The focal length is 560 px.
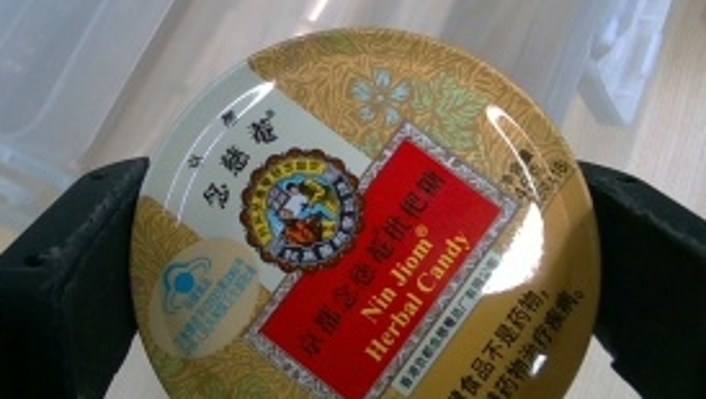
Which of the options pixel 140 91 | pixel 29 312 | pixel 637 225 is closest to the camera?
pixel 29 312

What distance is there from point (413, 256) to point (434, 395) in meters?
0.020

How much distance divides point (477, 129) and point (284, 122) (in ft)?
0.092

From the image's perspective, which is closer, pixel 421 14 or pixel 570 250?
pixel 570 250

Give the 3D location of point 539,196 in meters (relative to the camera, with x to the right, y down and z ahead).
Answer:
(0.027, -0.001, 0.083)

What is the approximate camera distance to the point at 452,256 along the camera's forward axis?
82 millimetres

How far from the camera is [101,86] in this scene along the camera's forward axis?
0.280 meters

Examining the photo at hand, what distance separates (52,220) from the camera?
7.3cm

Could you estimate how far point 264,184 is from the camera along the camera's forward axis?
8.0 centimetres

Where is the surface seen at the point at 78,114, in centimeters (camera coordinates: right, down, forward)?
(-14.3, -4.4, 27.6)

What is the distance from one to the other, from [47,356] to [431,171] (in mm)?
55

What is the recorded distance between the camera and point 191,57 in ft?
0.930

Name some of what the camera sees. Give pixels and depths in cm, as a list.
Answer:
- round gold candy tin (364,245): 8.1 cm

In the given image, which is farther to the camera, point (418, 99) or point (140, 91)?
point (140, 91)

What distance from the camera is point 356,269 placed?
0.081 metres

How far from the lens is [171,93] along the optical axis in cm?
27.9

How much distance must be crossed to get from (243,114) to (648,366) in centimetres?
6.7

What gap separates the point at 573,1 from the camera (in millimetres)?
294
